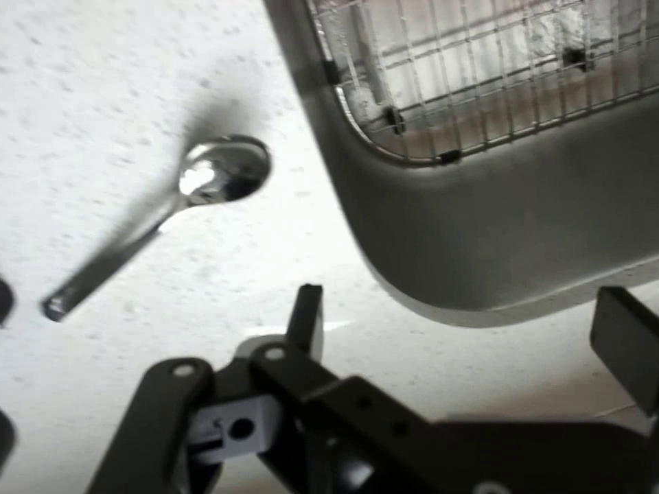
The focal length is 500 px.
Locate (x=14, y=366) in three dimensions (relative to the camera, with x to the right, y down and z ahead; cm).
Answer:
(-18.1, 6.9, 30.4)

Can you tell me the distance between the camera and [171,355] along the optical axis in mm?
311

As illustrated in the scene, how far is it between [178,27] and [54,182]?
3.73 inches

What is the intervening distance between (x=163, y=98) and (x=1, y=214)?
0.327 feet

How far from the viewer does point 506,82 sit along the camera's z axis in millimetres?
469

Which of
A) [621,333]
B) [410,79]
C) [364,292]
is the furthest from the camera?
[410,79]

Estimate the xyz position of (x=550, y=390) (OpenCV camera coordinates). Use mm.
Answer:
(166, 108, 367)

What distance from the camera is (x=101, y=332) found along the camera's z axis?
0.297m

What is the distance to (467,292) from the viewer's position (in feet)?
1.179

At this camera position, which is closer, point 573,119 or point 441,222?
point 441,222

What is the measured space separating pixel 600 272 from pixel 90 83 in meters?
0.327

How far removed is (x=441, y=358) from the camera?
336 mm

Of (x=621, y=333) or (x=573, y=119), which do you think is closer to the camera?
(x=621, y=333)

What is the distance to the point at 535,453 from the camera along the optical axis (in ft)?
0.279

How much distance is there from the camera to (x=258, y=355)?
0.115m

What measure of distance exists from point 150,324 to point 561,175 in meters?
0.367

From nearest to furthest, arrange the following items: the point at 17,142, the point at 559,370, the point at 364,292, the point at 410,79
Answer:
the point at 17,142
the point at 364,292
the point at 559,370
the point at 410,79

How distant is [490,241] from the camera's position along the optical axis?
1.326 ft

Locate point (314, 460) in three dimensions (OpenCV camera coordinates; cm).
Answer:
(-0.3, 4.1, 9.7)

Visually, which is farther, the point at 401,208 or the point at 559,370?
the point at 401,208

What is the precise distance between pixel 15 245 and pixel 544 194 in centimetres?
38.9

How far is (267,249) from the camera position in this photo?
0.277 m

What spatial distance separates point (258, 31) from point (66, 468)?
0.320 meters
